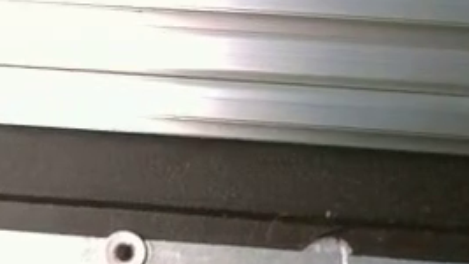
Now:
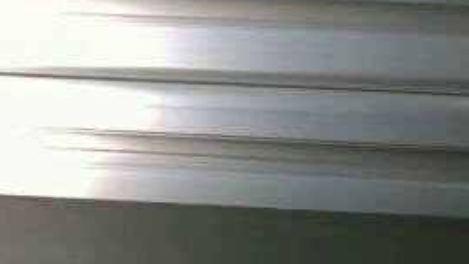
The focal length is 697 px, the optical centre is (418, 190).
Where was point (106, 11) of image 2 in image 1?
[259, 30]
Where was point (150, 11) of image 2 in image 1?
[297, 31]
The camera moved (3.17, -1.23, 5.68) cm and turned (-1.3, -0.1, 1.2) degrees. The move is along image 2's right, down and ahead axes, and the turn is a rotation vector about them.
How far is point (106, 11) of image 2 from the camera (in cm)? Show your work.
Match in image 1: (259, 30)
Lens distortion: small
Without the rotation = (259, 30) rotated by (1.3, 0.1, -1.2) degrees = (256, 17)
Shift in x = 256 − 106 = 150 px
Pixels from centre = 256 − 418 = -162 px
Depth = (focal length × move right − pixels from centre × move ahead) / shift = (697 × 3.17 − (-162) × 5.68) / 150 = (2209.49 − (-920.16)) / 150 = 3129.65 / 150 = 20.9 cm
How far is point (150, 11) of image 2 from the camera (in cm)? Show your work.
Match in image 1: (297, 31)
Lens distortion: small
Without the rotation = (297, 31) rotated by (1.3, 0.1, -1.2) degrees = (294, 17)
Shift in x = 294 − 150 = 144 px
Pixels from centre = 294 − 418 = -124 px
Depth = (focal length × move right − pixels from centre × move ahead) / shift = (697 × 3.17 − (-124) × 5.68) / 144 = (2209.49 − (-704.32)) / 144 = 2913.81 / 144 = 20.2 cm
